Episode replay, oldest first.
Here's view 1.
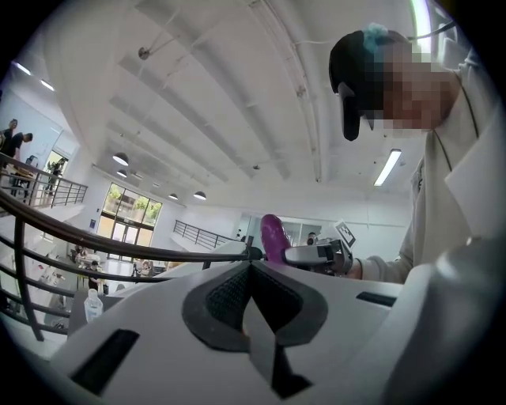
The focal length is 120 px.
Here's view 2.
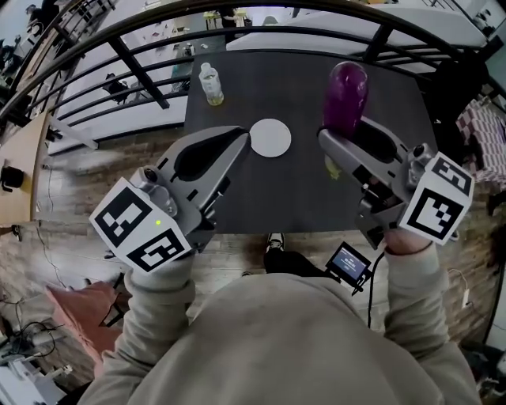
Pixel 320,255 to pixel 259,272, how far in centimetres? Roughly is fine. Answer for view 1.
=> 16 centimeters
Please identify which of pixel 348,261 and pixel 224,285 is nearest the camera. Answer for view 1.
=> Pixel 224,285
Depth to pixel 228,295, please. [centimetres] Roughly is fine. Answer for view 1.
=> 7 centimeters
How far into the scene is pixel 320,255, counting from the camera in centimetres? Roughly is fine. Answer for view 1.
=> 19 centimeters
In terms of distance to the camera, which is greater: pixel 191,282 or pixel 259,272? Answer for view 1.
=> Pixel 259,272
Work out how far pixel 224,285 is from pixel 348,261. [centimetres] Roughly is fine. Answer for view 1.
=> 24 centimeters
